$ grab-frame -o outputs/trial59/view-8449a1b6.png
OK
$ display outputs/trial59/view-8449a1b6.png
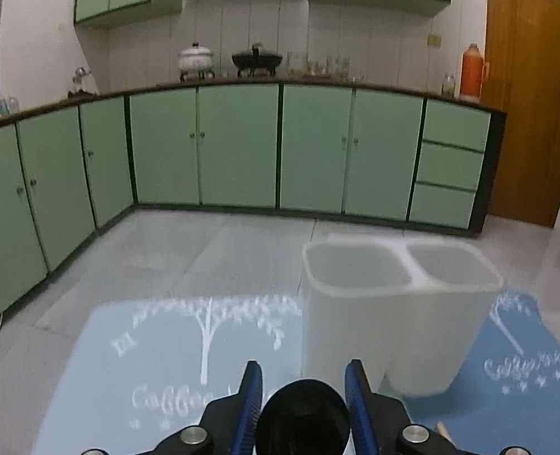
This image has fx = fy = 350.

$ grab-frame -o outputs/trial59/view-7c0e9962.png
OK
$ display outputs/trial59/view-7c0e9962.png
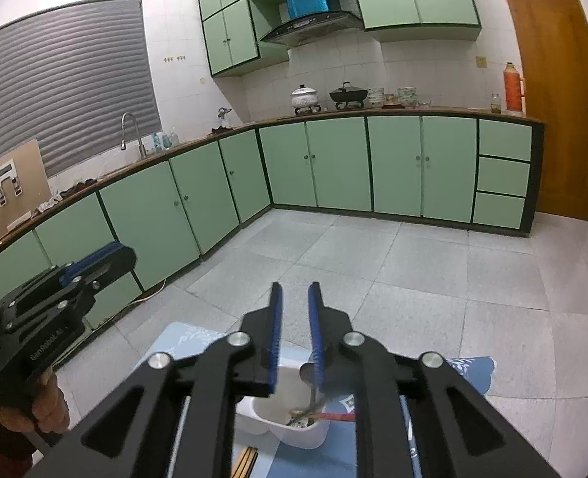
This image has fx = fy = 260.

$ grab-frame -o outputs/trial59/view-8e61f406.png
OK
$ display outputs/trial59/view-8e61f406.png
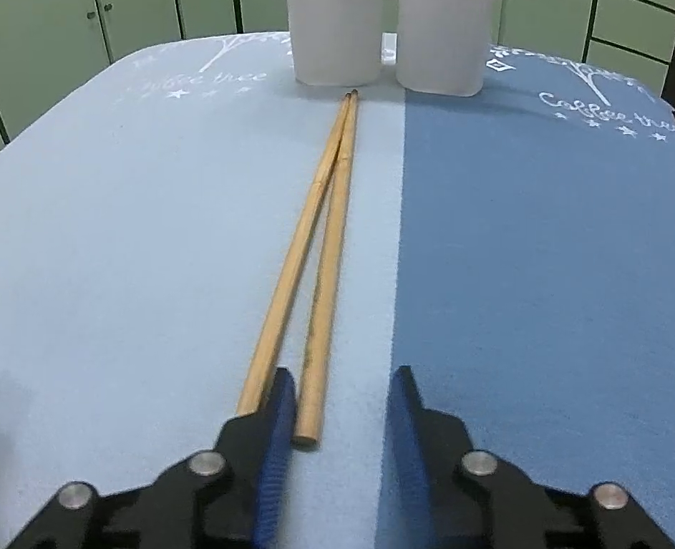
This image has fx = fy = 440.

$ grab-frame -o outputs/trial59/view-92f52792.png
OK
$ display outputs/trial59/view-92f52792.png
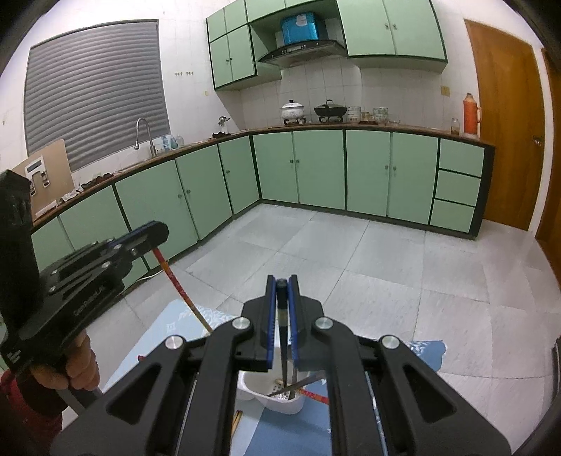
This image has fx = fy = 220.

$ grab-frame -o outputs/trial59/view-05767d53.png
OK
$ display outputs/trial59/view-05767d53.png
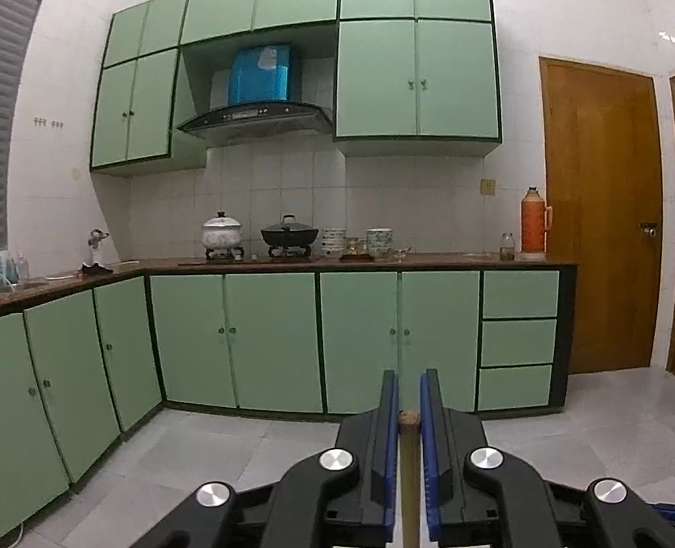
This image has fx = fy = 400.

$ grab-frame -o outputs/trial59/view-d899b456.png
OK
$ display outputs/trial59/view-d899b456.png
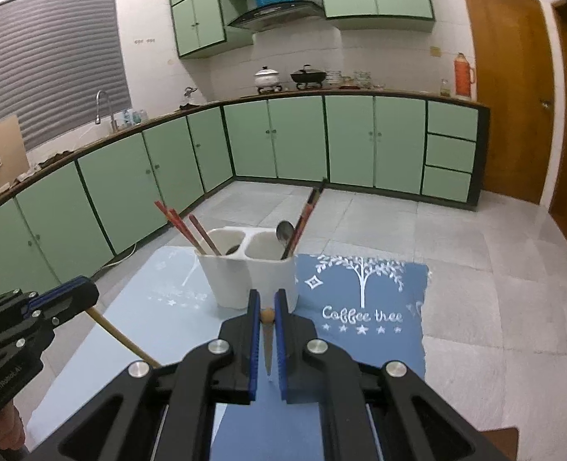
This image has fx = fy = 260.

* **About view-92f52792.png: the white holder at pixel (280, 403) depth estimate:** 0.2 meters
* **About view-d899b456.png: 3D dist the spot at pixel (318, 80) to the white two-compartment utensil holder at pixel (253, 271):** 2.0 meters
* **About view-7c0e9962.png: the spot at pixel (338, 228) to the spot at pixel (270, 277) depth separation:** 0.4 meters
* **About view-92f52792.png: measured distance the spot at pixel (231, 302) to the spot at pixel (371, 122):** 1.6 meters
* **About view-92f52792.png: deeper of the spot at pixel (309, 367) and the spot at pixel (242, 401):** the spot at pixel (242, 401)
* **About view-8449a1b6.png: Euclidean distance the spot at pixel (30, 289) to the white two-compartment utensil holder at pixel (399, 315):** 1.5 meters
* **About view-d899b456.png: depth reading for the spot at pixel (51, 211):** 1.0 meters
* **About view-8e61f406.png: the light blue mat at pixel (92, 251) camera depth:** 0.2 meters
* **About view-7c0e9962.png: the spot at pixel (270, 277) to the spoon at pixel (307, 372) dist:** 1.2 meters
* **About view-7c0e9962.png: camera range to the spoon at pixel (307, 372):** 0.2 meters
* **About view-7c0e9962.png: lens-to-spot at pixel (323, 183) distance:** 1.9 meters
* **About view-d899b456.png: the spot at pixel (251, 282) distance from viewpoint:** 0.4 meters
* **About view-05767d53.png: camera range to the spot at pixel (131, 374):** 1.8 meters
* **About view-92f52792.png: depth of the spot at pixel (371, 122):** 1.4 meters
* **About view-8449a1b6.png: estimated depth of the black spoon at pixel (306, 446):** 0.1 meters
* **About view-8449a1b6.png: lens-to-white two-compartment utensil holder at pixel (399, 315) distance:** 0.2 meters
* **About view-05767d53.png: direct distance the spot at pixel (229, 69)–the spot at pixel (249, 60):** 0.4 meters
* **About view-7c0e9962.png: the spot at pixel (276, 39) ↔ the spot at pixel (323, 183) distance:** 1.3 meters
